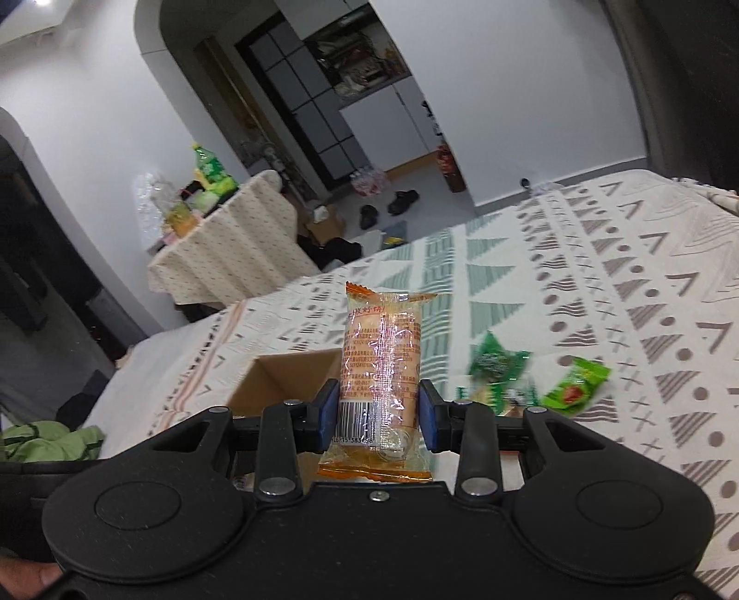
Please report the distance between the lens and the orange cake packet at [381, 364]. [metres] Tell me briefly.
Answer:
Estimated at 0.136 metres.
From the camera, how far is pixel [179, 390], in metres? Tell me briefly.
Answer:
Depth: 0.715 metres.
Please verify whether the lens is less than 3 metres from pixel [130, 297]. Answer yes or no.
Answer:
Yes.
